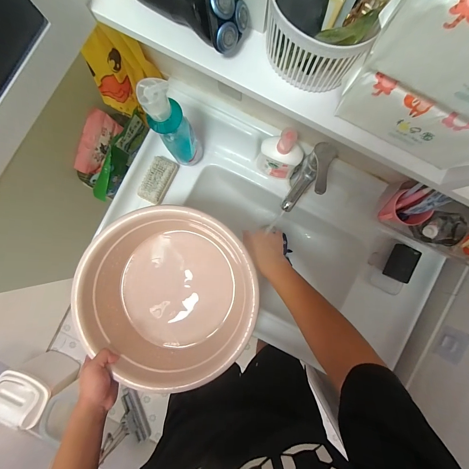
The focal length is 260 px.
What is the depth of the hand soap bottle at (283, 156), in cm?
58.8
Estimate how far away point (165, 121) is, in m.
0.49
